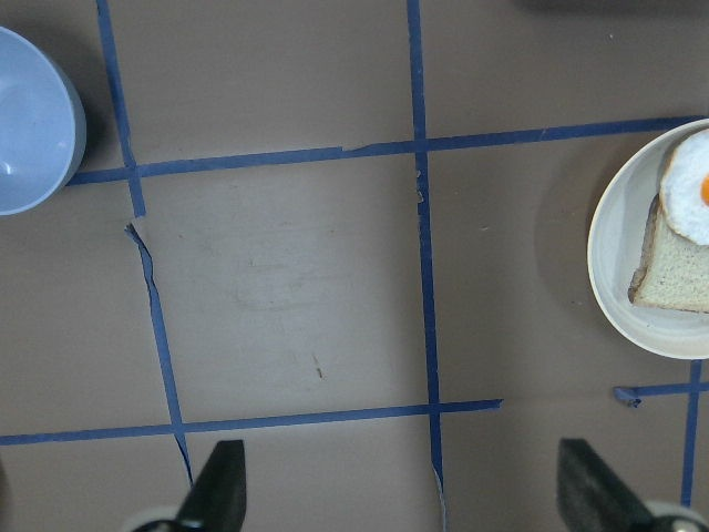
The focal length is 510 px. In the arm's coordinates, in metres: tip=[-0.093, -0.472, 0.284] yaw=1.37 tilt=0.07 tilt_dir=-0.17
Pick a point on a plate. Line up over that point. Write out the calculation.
Plate: pixel (670, 333)
Where the gripper would land: (373, 272)
Error right in the image ~ 0.260 m
Error up in the image ~ -0.058 m
Image right, in the arm's axes = (cos(yaw), sin(yaw)) = (cos(1.37), sin(1.37)) = (0.199, 0.980)
Image up, in the arm's axes = (-sin(yaw), cos(yaw)) = (-0.980, 0.199)
Move = error right * image right + error up * image up = 0.260 * (0.199, 0.980) + (-0.058) * (-0.980, 0.199) = (0.109, 0.243) m
New position = tip + move = (-0.093, -0.472) + (0.109, 0.243) = (0.016, -0.229) m
Length of the move = sqrt(0.109**2 + 0.243**2) = 0.266 m
Lined up to begin with (within 0.02 m)? 0.266 >= 0.02, so no
